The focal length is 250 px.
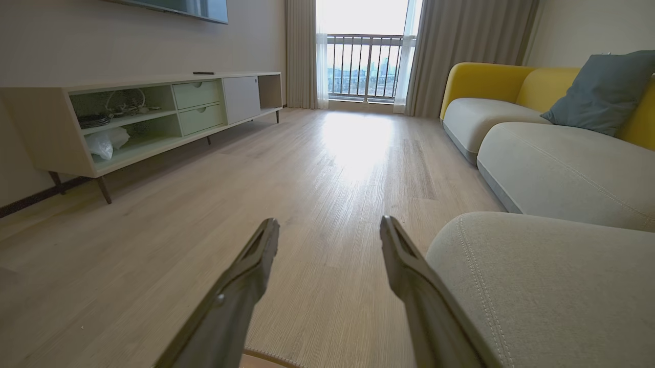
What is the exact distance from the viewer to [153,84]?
1213 mm

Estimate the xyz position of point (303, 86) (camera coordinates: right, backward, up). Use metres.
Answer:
(-0.327, -3.532, 1.369)

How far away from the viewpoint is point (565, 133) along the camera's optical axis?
108.9 cm

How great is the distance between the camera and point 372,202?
1.22m

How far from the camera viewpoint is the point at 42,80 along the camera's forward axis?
106.2 cm

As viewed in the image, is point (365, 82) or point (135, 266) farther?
point (365, 82)

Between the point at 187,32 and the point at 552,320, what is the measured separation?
2347mm

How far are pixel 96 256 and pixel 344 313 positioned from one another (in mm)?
857

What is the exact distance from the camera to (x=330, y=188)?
1344 millimetres

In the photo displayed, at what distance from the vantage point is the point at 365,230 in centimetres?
101.2

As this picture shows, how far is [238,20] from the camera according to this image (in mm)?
2361

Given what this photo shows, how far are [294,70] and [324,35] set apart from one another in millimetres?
607

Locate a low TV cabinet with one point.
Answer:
(154, 117)

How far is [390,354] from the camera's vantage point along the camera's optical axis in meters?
0.58

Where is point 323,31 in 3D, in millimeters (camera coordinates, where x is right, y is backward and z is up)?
(-47, -3332, 2025)

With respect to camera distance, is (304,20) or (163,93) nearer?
(163,93)

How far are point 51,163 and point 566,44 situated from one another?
3731 mm

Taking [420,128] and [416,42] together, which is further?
[416,42]

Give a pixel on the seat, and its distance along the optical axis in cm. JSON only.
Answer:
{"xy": [537, 281], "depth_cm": 31.4}
